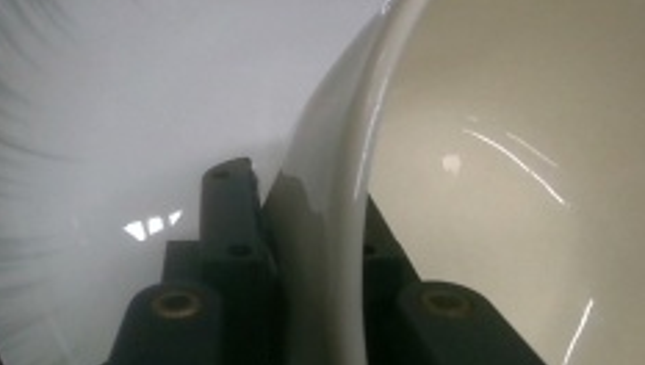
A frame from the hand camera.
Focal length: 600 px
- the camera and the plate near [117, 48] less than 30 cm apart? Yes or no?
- Yes.
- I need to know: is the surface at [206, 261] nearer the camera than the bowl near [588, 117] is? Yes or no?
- Yes.
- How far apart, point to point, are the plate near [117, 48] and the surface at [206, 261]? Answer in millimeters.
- 80 mm
